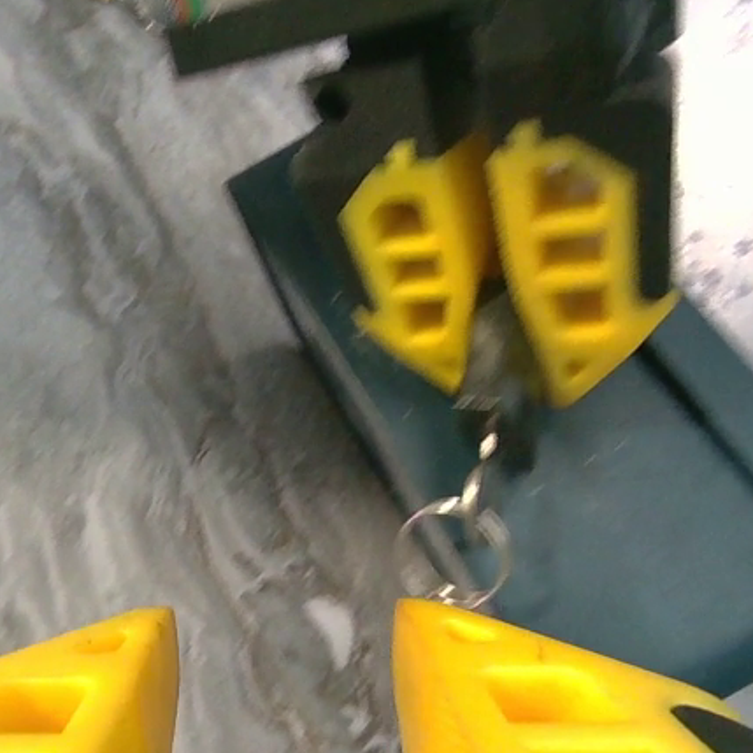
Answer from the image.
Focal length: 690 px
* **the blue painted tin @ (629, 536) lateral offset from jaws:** right 0.07 m
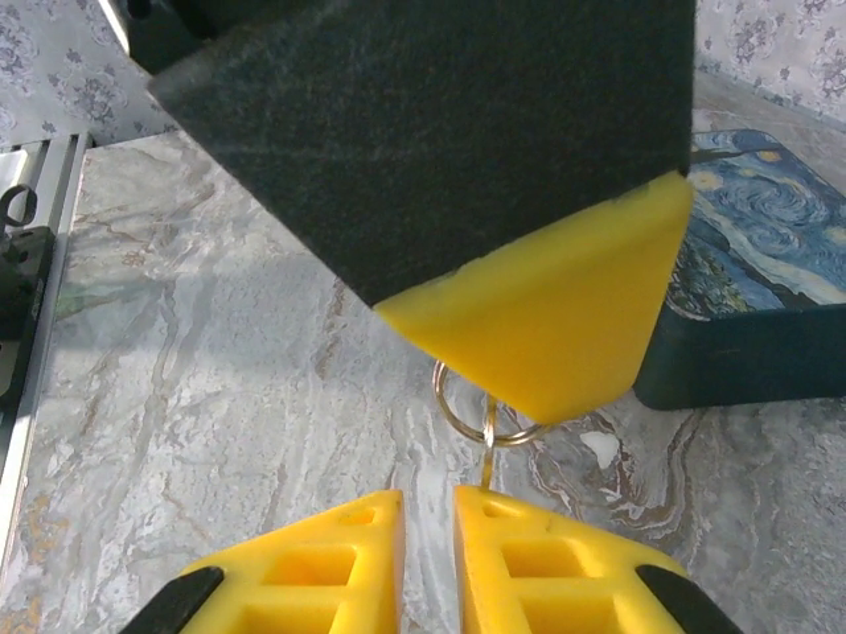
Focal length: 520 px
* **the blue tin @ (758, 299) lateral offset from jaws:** right 0.15 m
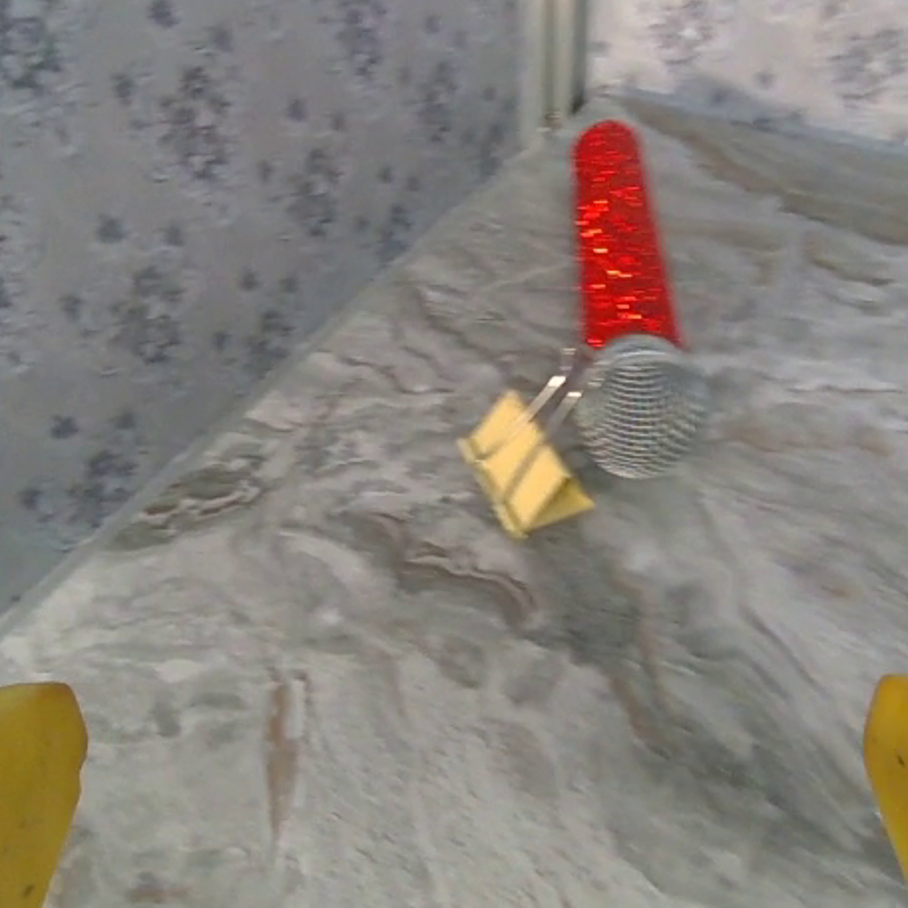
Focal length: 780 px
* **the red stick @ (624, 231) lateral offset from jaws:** right 0.07 m
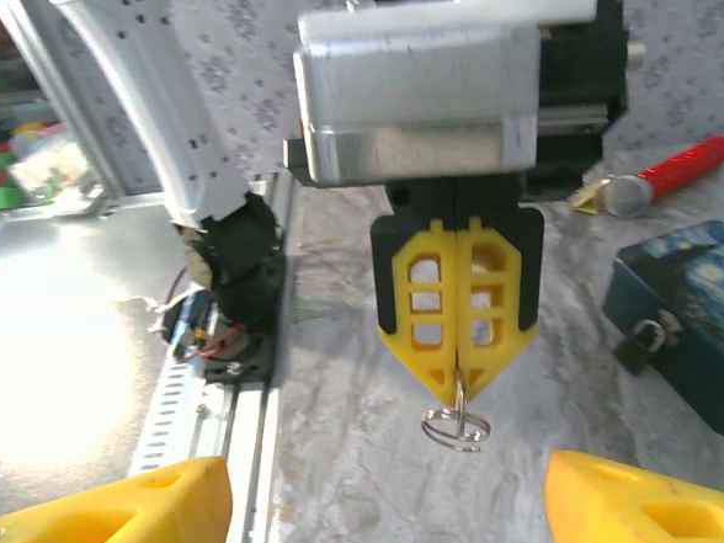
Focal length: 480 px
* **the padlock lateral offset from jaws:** right 0.23 m
